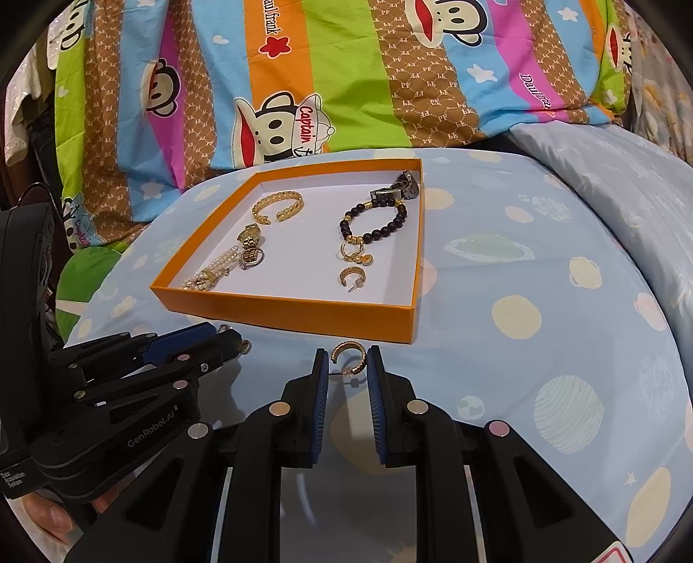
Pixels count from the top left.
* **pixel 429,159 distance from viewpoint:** 323 millimetres
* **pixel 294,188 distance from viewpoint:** 311 millimetres
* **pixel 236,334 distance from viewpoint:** 151 millimetres
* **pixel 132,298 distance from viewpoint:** 232 millimetres
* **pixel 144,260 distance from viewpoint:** 284 millimetres
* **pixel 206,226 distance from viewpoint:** 241 millimetres
